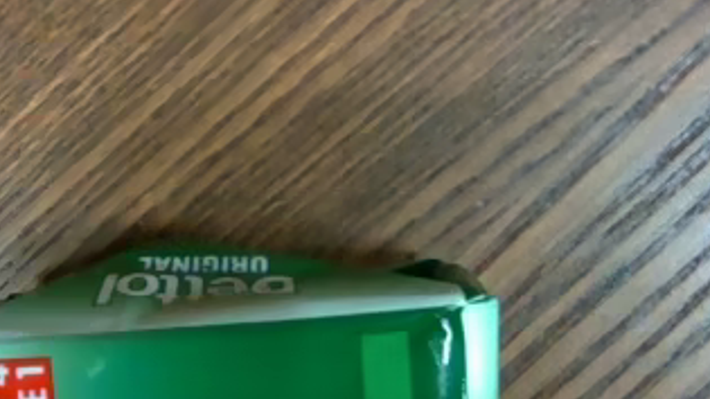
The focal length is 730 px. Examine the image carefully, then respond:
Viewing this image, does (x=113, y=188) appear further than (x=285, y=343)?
Yes

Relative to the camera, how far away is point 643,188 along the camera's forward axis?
0.098 metres

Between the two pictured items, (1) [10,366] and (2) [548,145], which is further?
(2) [548,145]

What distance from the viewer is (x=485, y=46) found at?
9.4cm

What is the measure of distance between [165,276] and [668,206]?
64 millimetres

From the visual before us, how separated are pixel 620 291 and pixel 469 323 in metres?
0.036

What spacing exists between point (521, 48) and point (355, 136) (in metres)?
0.023

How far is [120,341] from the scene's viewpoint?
6.6cm

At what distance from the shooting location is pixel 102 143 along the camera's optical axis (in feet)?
0.293

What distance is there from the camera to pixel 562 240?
9.7cm

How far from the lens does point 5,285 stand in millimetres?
89

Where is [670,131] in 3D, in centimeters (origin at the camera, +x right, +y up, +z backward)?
(3.9, 0.8, -9.7)

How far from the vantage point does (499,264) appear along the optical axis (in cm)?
9.6

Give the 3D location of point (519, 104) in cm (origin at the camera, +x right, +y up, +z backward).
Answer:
(2.0, 1.2, -9.5)

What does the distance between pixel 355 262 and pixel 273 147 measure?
1.8 centimetres

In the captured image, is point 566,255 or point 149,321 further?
point 566,255

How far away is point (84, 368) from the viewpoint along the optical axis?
0.214 ft

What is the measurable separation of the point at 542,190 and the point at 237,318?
0.046 metres

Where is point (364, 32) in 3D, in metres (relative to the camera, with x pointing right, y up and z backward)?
(0.001, 0.020, -0.092)

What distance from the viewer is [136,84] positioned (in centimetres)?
8.9

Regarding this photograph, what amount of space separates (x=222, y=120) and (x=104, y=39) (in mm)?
18
